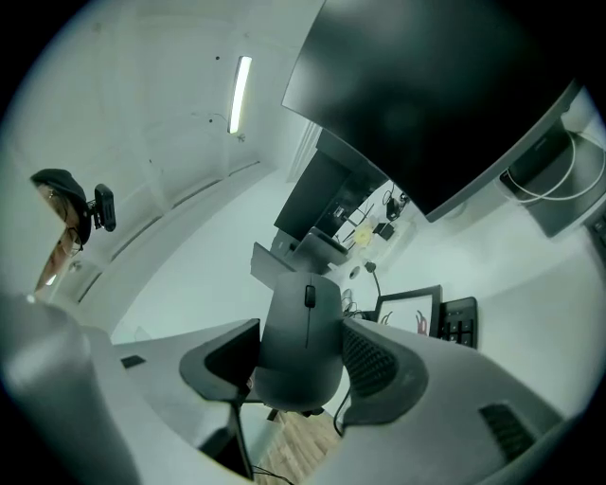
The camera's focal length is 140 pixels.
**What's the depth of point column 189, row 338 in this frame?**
0.054m

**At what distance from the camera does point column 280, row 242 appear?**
1.158m

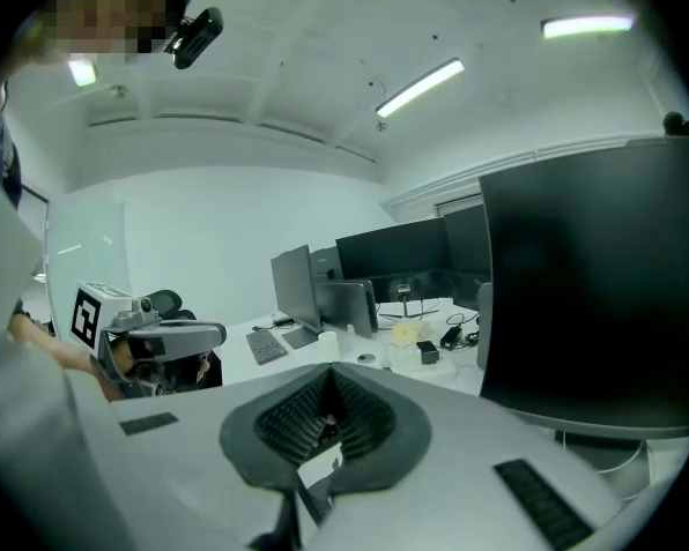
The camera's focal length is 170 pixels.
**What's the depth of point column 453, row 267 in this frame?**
0.623m

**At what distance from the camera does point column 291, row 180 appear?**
2.158m

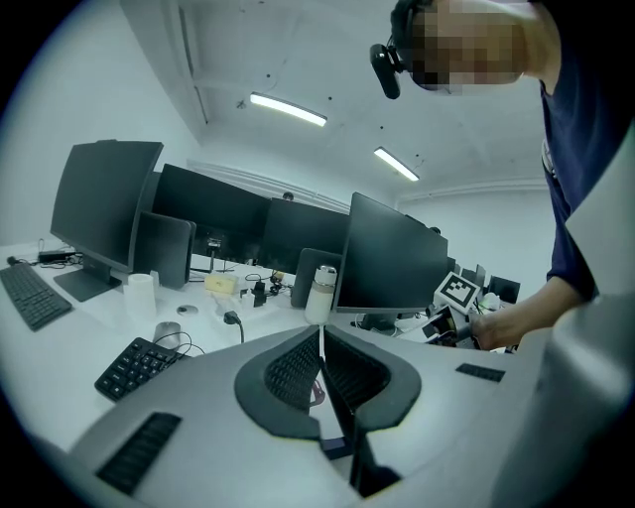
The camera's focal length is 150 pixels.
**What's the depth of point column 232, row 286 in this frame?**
0.534m

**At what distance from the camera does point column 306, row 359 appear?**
0.083m

